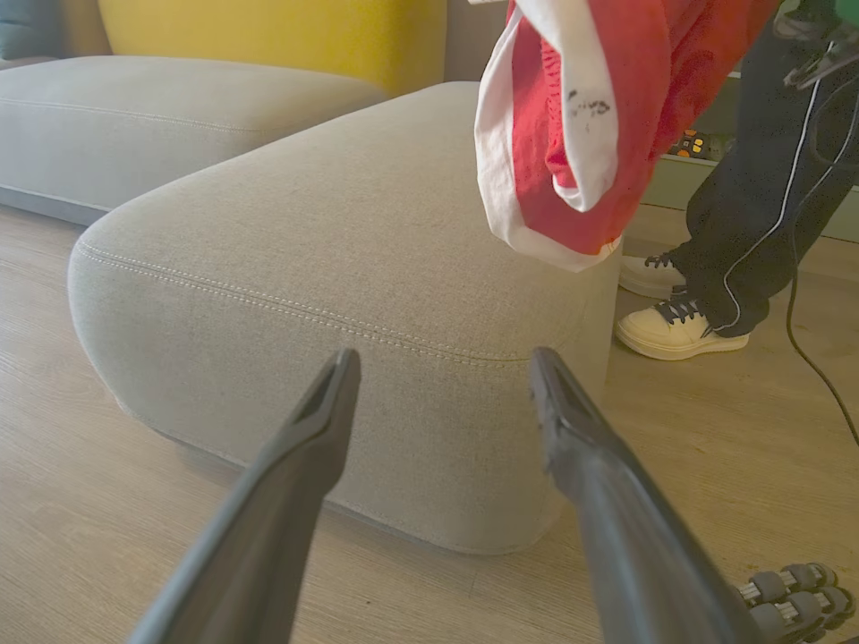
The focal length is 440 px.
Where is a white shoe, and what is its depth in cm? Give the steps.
Position in the image: (664, 332)
Edge pixels: (675, 299), (686, 358)
Span in pixels = √((686 - 675)² + (358 - 299)²) = 60 px
Physical span ≈ 12.2 cm
Distance from the camera = focal length × physical span / span in pixels = 440 × 12.2 / 60 = 89.5 cm
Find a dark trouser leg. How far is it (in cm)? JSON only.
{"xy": [735, 265], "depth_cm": 77.1}
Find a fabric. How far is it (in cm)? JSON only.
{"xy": [314, 249], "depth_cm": 39.5}
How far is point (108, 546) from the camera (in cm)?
51.7
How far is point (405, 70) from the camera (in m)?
1.149
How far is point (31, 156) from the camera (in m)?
0.927
